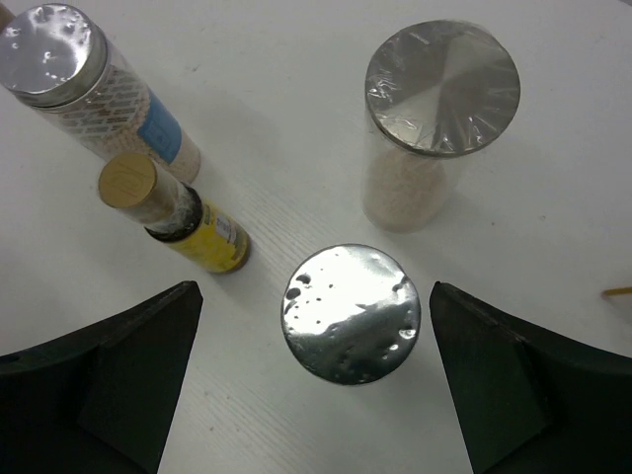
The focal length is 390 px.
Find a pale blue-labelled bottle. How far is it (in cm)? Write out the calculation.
Pixel: (351, 313)
Endpoints: (280, 314), (421, 314)
Size in the image = 421 - 280 = 141 px
Physical size ≈ 5.6 cm
Distance from the camera = focal length · physical size / size in the image = 390 · 5.6 / 141 = 15.5 cm
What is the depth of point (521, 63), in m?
0.336
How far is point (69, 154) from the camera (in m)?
0.353
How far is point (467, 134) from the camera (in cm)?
16.6
